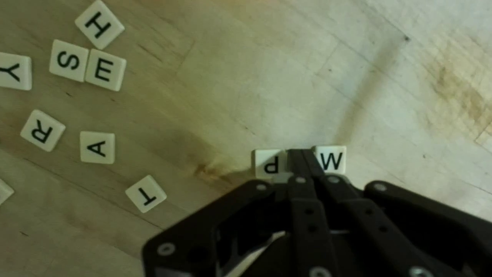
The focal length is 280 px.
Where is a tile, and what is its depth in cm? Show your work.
Location: (43, 129)
Edges: (34, 144), (50, 117)
Size in the image = sqrt((50 - 34)^2 + (144 - 117)^2) = 31 px
True size ≈ 1.9 cm
Distance from the camera = focal length * true size / size in the image = 280 * 1.9 / 31 = 17.2 cm
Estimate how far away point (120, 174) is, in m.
0.175
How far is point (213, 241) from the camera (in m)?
0.092
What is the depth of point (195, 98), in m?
0.166
